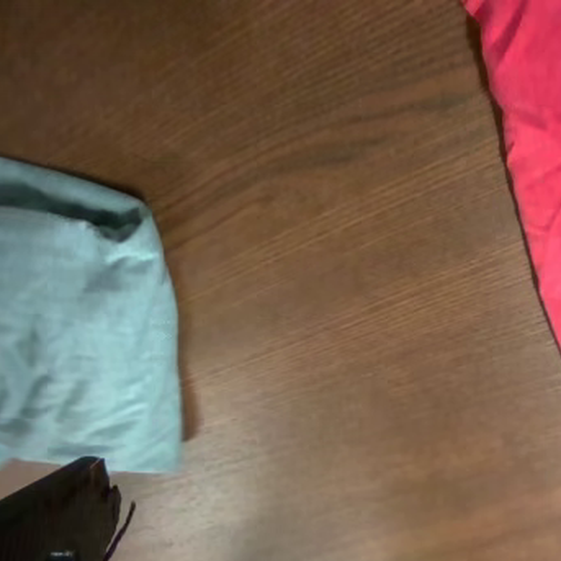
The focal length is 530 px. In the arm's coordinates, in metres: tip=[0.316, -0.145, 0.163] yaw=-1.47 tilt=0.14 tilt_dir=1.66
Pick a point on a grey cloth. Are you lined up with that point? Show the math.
Grey cloth: pixel (7, 303)
Going straight down, the gripper lands at: (411, 217)
Offset right in the picture ≈ -0.235 m
Offset up in the picture ≈ -0.065 m
Picture right, in the arm's axes = (cos(yaw), sin(yaw)) = (cos(-1.47), sin(-1.47)) = (0.101, -0.995)
Picture up, in the arm's axes = (-sin(yaw), cos(yaw)) = (0.995, 0.101)
Move = offset right * picture right + offset up * picture up = -0.235 * (0.101, -0.995) + (-0.065) * (0.995, 0.101) = (-0.088, 0.227) m
New position = tip + move = (0.316, -0.145) + (-0.088, 0.227) = (0.228, 0.082) m
Distance to move = sqrt((-0.088)^2 + 0.227^2) = 0.243 m
Lined up (within 0.02 m)? 0.243 >= 0.02, so no
